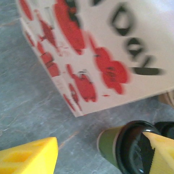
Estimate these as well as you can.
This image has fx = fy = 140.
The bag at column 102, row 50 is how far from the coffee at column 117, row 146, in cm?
Approx. 14.9 cm.
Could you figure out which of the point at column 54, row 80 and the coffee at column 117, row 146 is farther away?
The point at column 54, row 80.
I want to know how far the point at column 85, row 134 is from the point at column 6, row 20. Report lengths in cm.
Approx. 29.1 cm.
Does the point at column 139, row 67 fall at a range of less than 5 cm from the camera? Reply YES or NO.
NO.
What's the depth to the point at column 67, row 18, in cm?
Approx. 12.9 cm.
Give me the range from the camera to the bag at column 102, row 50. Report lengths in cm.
Approx. 10.7 cm.
